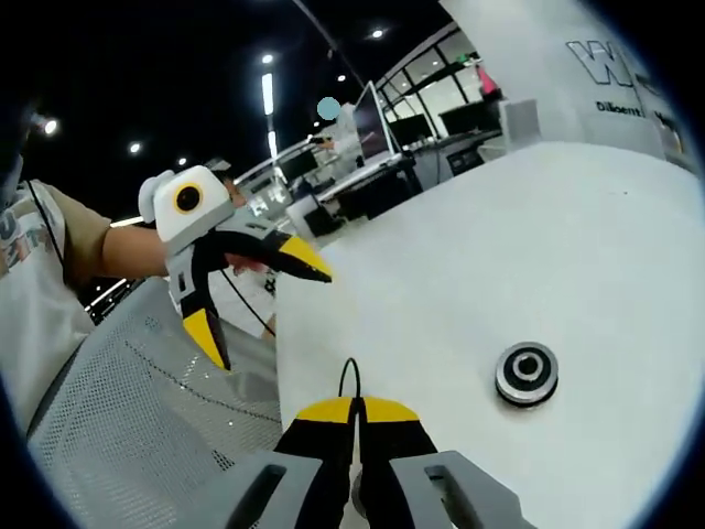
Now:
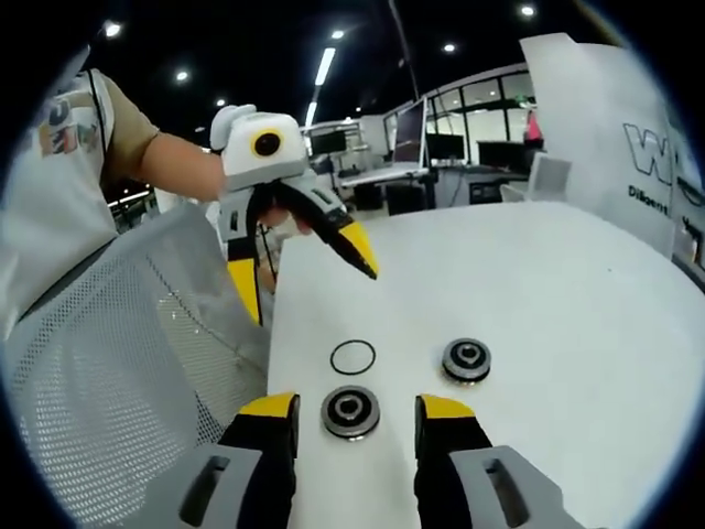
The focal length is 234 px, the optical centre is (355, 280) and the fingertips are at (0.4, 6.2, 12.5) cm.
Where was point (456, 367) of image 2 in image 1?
[515, 390]
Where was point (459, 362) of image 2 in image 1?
[518, 381]
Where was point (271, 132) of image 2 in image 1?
[186, 186]
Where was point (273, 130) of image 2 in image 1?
[188, 183]
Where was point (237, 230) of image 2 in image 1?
[186, 289]
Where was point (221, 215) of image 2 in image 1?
[171, 280]
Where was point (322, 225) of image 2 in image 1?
[266, 253]
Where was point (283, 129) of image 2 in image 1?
[197, 179]
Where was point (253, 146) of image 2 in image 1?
[176, 205]
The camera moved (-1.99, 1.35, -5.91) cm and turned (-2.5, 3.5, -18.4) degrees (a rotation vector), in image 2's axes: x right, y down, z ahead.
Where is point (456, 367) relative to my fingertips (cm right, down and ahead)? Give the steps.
Match in image 1: (515, 390)
Lens distortion: too large to triangulate
Depth ≈ 16.2 cm
Right of the camera ≈ 7.9 cm
Down from the camera ≈ 6.8 cm
Offset = (right, down, depth) - fingertips = (7.9, 6.8, 16.2) - (0.4, 6.2, 12.5) = (7.5, 0.6, 3.7) cm
Would the fingertips close on that exact spot? no
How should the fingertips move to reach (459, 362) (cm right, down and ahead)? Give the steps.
Match in image 1: (518, 381)
Lens distortion: too large to triangulate
Depth ≈ 16.5 cm
Right of the camera ≈ 8.3 cm
Down from the camera ≈ 6.4 cm
Offset = (right, down, depth) - fingertips = (8.3, 6.4, 16.5) - (0.4, 6.2, 12.5) = (7.9, 0.2, 4.0) cm
Would the fingertips close on that exact spot? no
